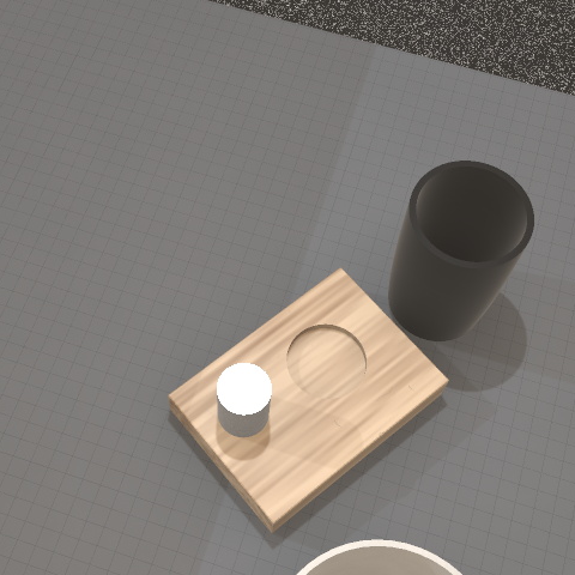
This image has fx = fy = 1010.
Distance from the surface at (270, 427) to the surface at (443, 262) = 11.0 cm
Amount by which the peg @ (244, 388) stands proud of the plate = 3.2 cm
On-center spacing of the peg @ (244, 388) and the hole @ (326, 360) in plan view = 4.7 cm
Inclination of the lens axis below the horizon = 64°
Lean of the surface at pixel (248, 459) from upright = 90°
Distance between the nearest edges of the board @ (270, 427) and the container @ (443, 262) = 0.8 cm
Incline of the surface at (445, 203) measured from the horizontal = 89°
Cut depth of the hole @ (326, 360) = 0.5 cm
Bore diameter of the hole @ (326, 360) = 3.8 cm
